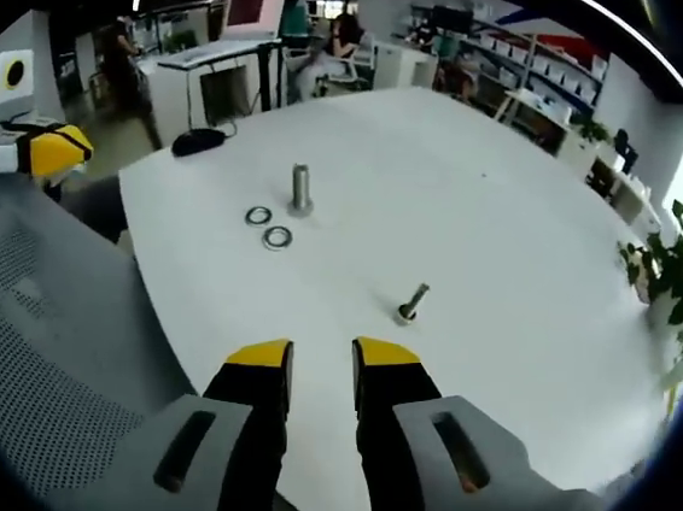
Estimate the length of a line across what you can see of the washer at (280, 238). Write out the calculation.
Physical size: about 3.7 cm
Edge pixels: (262, 238), (292, 238)
Size in the image = 292 - 262 = 30 px
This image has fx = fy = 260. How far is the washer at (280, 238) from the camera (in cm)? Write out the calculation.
Distance from the camera = focal length * physical size / size in the image = 260 * 3.7 / 30 = 32.1 cm
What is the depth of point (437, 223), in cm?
33.7
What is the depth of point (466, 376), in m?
0.187
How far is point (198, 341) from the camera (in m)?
0.210
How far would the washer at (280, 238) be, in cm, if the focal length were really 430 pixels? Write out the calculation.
Distance from the camera = focal length * physical size / size in the image = 430 * 3.7 / 30 = 53.0 cm
